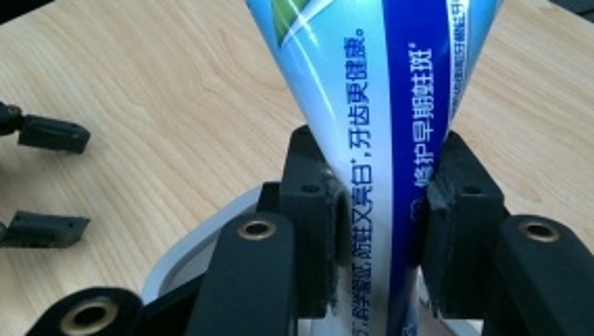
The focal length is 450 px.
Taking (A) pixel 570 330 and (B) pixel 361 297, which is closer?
(A) pixel 570 330

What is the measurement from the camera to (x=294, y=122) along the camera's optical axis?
0.33 meters

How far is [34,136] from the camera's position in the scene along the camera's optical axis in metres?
0.31

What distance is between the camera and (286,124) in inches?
12.84

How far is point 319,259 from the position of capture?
80 millimetres

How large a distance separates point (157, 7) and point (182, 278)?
325 mm

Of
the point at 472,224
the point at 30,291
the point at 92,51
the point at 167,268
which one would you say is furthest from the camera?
the point at 92,51

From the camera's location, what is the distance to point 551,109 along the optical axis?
0.31m

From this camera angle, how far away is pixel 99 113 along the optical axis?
1.155 ft

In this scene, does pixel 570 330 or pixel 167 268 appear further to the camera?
pixel 167 268

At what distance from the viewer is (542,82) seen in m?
0.32

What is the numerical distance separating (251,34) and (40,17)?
19.9cm

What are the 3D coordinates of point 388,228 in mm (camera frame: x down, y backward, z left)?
(11, -86, -18)

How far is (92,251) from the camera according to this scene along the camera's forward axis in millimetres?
291

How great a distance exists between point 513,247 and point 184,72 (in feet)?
1.10

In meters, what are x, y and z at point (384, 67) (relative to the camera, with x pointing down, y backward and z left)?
(-0.018, -0.078, -0.015)

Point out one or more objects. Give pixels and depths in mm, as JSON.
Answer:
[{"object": "blue-and-white toothpaste tube", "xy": [378, 51], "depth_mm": 77}]

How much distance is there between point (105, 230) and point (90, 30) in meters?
0.20
